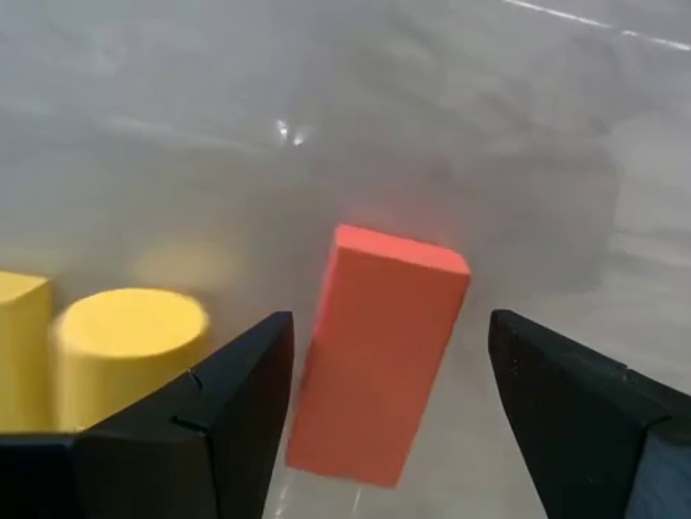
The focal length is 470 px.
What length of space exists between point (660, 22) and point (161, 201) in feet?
0.38

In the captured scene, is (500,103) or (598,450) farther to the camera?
(500,103)

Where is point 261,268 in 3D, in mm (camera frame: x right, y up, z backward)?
(-21, -2, -119)

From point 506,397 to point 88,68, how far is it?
0.12m

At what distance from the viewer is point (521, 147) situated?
0.10 metres

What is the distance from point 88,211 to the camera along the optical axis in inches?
4.59

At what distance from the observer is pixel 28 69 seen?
105mm

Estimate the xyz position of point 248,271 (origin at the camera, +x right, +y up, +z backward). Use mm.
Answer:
(-25, -3, -119)

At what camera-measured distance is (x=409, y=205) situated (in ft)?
0.36

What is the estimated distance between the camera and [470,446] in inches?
5.29

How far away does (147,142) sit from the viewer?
0.357 ft

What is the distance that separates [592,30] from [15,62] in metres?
0.12

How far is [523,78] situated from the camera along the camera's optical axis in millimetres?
97

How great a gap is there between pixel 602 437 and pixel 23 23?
0.14 m

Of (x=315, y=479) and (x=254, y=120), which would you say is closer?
(x=254, y=120)

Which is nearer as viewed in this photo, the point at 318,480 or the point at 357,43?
the point at 357,43

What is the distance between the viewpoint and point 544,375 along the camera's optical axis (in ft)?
0.27
